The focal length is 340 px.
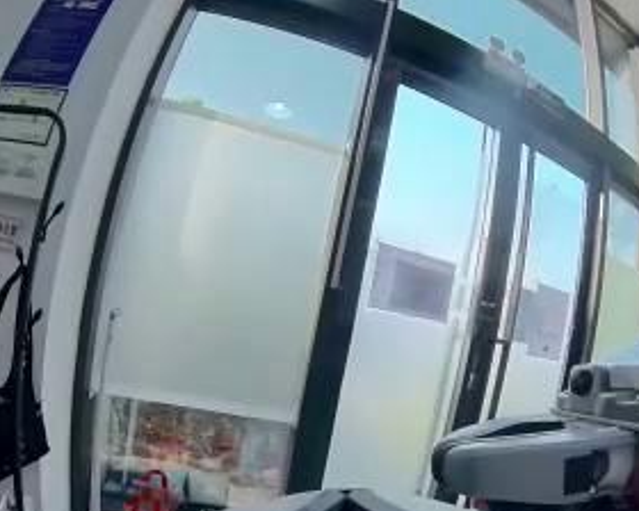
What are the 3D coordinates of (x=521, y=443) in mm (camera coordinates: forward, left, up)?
(137, -101, -91)

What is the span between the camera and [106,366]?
3.503 ft

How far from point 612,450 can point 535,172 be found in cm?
206.9

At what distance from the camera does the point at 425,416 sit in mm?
1495

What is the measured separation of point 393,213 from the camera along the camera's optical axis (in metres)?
1.575

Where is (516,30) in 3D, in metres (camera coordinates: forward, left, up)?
(1.865, -1.190, 1.473)

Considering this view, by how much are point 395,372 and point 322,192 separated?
0.889 m

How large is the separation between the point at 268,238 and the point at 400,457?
121.1 cm

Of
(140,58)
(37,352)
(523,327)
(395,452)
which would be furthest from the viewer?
(523,327)

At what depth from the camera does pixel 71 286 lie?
1093 mm

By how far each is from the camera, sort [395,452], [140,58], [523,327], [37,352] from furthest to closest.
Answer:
[523,327] → [395,452] → [140,58] → [37,352]

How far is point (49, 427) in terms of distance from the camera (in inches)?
36.93

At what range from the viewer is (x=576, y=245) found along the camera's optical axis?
1813mm

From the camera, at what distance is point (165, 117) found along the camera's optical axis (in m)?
1.460

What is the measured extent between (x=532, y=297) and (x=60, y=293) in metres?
2.144

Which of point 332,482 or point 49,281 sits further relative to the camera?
point 332,482

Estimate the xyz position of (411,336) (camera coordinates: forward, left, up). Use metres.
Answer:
(1.525, -0.430, -0.370)

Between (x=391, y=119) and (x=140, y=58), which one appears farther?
(x=391, y=119)

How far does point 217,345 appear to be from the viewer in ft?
4.528

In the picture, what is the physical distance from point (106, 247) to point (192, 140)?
1.897 ft

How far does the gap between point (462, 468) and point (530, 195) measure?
2.009m

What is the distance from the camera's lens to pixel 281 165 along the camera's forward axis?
1.543m

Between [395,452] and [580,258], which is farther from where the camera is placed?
[580,258]
